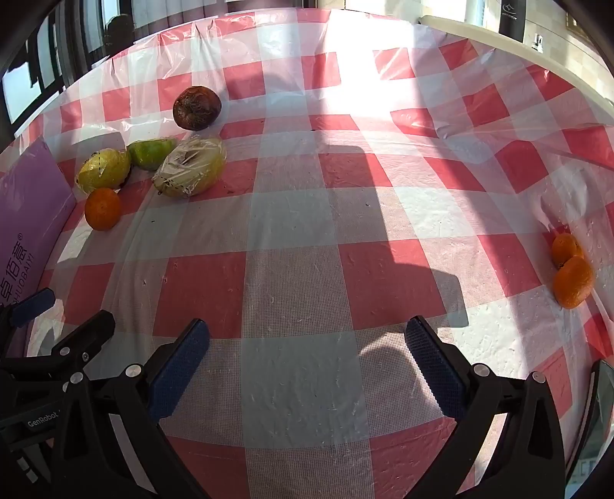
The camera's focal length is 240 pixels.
- Compute the depth difference, point column 133, row 199 minus point column 166, row 176.
- In this image, point column 133, row 199 is behind point column 166, row 176 by roughly 1.3 inches.
- What is the depth value of point column 131, row 353?
- In this image, the depth of point column 131, row 353 is roughly 4.0 inches.
- Camera-to-point column 282, row 158 range?
- From the viewpoint of this photo, point column 282, row 158 is 8.2 inches away.
- Give me the depth of point column 363, row 184.
- The z-distance from the camera to point column 363, row 184 is 7.2 inches.
